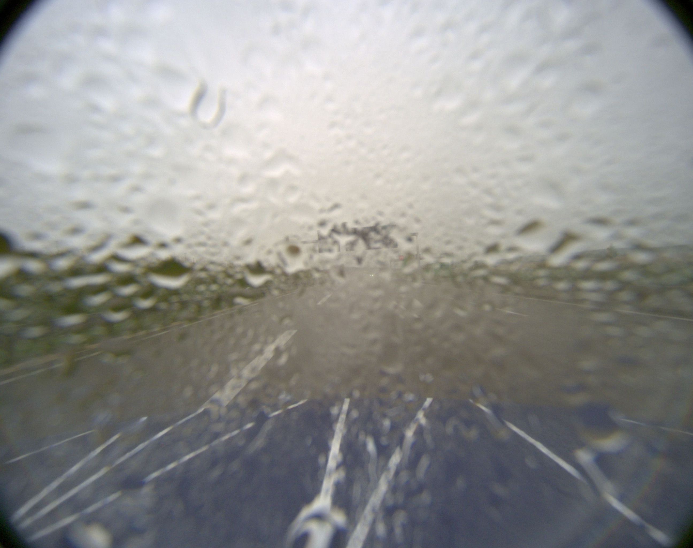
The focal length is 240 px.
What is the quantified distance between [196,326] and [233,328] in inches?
61.9

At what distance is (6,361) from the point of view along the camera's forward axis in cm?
541

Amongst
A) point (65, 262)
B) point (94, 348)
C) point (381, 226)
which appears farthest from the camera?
point (381, 226)

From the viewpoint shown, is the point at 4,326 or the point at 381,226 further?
the point at 381,226

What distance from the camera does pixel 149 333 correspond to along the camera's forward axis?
25.4 ft

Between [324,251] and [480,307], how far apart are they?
34631 millimetres

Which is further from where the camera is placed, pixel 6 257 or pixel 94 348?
pixel 6 257

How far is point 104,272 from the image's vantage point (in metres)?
12.6

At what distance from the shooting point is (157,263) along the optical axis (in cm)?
1734

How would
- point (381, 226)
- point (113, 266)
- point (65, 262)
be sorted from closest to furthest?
point (65, 262) < point (113, 266) < point (381, 226)

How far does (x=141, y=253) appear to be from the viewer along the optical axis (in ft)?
54.0

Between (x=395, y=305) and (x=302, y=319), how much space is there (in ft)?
16.8

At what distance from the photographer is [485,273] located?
20.9 metres

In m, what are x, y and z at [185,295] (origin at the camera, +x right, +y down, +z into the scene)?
(-10.25, 1.18, 15.37)

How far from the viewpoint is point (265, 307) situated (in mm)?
13024

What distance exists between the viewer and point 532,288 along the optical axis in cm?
1430

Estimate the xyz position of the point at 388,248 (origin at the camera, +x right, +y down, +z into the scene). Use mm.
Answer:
(7125, -4944, 42962)

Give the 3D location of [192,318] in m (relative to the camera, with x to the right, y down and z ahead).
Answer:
(-6.63, 1.75, 10.39)

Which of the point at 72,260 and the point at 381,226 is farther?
the point at 381,226

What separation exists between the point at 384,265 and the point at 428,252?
76.2 meters

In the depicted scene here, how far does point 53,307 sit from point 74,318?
2.54 feet

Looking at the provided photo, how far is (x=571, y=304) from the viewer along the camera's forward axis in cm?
1147

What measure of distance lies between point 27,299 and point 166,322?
453cm
